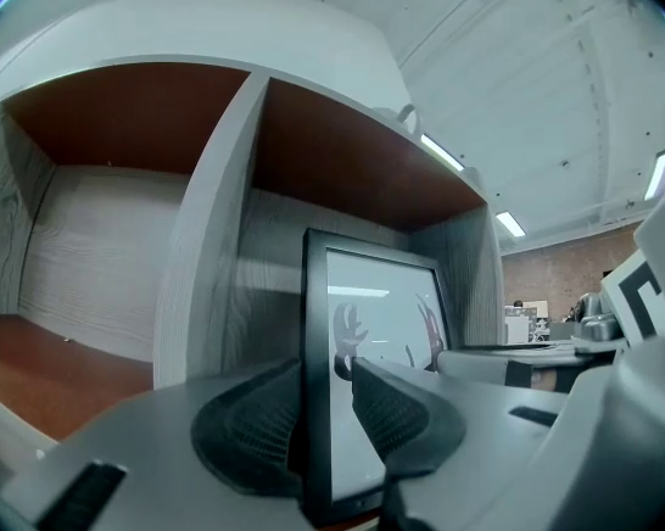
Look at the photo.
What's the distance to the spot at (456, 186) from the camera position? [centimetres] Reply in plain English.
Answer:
The estimated depth of the spot at (456, 186) from the camera is 16.5 centimetres.
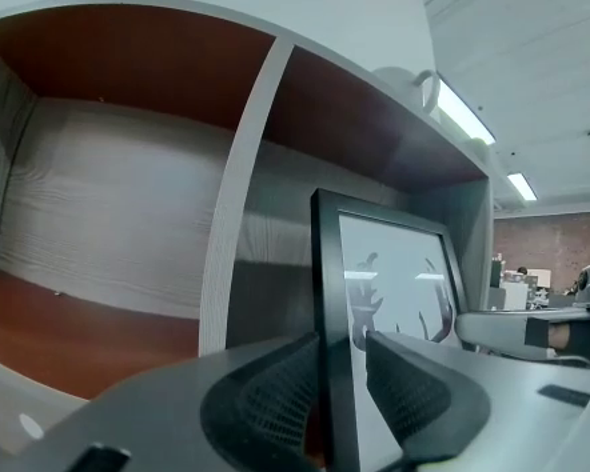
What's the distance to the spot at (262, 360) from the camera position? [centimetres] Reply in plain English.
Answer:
The estimated depth of the spot at (262, 360) from the camera is 7.1 centimetres.
